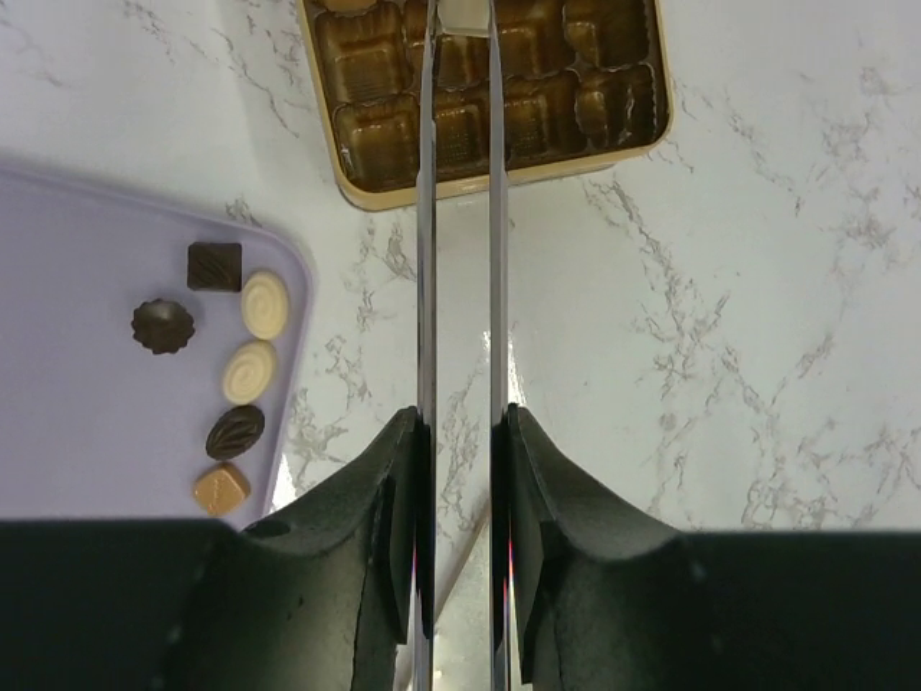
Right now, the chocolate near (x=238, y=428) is 21 cm from the gripper tips.
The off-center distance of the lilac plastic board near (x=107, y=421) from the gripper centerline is 20 cm left.
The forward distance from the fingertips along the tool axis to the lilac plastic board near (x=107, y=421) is 9 cm.
